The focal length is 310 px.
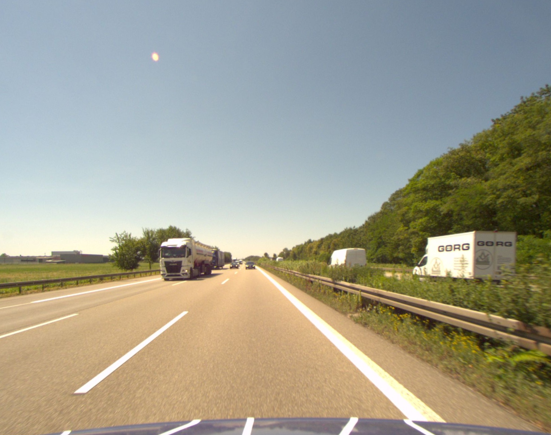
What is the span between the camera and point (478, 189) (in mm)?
39964

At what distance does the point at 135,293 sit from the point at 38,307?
5045 mm

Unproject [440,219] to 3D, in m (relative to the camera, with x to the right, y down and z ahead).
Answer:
(26.55, 0.69, 52.86)

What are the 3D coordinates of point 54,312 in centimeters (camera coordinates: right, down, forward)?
(-792, 336, 990)

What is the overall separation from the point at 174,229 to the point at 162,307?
6392 centimetres

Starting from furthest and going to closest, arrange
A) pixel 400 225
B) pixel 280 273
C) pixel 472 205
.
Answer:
pixel 400 225
pixel 472 205
pixel 280 273

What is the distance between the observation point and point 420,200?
52.0m

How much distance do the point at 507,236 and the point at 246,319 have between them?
44.4 ft

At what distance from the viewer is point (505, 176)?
39.5 m

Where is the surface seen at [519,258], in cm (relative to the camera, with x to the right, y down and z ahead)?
(1063, 193, 1429)

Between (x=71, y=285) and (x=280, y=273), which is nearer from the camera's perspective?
(x=71, y=285)

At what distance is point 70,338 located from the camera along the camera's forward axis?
626 cm

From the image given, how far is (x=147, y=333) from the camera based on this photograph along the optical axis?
264 inches

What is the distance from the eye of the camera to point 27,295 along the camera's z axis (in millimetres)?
15800

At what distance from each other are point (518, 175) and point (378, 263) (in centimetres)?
2659

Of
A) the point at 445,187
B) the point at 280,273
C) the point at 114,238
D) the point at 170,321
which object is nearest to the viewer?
the point at 170,321

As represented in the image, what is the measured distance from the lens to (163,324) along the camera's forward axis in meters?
7.67

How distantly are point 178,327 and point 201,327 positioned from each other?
0.59 m

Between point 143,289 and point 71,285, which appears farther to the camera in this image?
point 71,285

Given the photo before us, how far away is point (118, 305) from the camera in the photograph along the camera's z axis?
11409 mm

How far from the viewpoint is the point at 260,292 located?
15.3 meters

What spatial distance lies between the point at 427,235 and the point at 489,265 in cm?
3596

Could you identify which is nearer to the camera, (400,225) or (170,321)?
(170,321)
